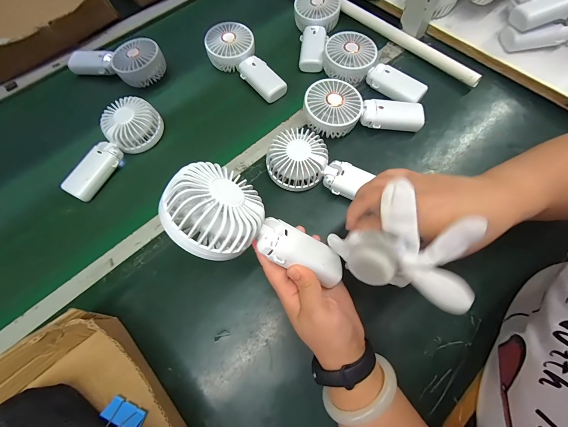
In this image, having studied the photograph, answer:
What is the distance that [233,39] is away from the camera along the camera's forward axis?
485 millimetres

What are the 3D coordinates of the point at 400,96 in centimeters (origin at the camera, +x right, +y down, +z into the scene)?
(18.9, -19.1, 43.9)

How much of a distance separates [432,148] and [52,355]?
0.573 m

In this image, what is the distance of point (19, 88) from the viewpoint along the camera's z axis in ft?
1.661

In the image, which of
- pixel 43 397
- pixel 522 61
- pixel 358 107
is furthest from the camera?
pixel 522 61

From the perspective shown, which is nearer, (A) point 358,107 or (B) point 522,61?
(A) point 358,107

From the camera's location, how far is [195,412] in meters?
0.300

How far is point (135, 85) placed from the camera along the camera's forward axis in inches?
19.31

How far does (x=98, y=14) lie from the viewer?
54.0 centimetres

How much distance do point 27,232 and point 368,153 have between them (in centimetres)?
53.1

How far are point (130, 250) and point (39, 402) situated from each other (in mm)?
178

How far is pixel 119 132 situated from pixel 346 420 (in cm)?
47.1

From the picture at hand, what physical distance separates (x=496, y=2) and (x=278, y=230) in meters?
0.632

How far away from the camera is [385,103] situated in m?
0.415

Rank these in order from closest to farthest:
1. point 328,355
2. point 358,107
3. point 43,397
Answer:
point 328,355
point 43,397
point 358,107

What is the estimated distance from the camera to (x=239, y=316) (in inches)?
13.33

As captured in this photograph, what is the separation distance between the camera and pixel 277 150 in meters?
0.373

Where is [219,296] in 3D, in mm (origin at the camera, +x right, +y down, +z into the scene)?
(-84, 107, 347)

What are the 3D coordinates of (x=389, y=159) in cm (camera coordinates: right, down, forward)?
(16.2, -8.3, 41.6)

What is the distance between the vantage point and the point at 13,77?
51.2 centimetres

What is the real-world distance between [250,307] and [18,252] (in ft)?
1.180

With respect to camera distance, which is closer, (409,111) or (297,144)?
(297,144)

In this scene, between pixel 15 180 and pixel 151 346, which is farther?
pixel 15 180
